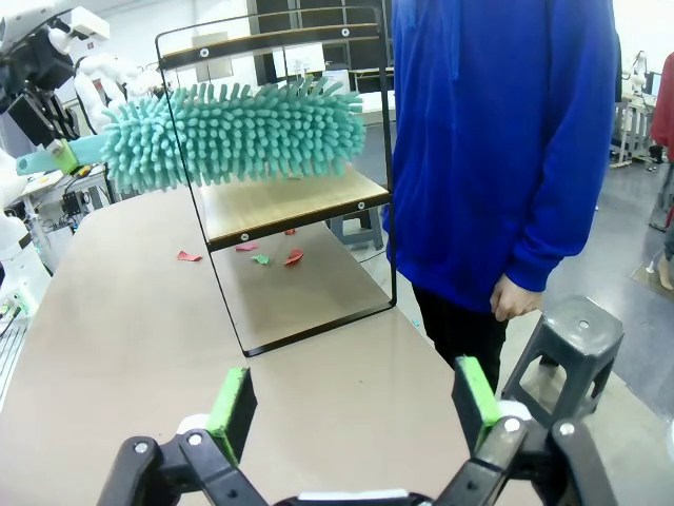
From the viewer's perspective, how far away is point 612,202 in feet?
7.633

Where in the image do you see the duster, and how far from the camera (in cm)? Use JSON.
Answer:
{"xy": [233, 131], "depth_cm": 35.8}

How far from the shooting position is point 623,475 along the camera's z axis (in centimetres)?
79.9

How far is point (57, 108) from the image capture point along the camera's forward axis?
13.26 inches

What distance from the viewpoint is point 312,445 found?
1.091 feet

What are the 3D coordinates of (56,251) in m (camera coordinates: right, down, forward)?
(-1.890, -0.068, 2.052)

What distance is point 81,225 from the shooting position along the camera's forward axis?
2.971 ft

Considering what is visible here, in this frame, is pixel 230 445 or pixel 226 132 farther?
pixel 226 132

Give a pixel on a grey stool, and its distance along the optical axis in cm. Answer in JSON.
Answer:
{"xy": [569, 337], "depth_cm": 92.6}

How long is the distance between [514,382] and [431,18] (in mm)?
1103

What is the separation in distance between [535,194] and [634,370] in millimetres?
1243

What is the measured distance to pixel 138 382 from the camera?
0.414 m

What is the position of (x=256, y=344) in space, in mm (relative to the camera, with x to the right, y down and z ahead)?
(-102, 103, 460)

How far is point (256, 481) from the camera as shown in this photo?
30.2 centimetres

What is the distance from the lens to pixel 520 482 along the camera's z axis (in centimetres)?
26.3

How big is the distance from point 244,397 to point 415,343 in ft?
1.096

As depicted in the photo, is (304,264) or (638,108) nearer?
(304,264)

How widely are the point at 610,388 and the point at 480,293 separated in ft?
3.357

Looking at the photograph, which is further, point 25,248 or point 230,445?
point 25,248
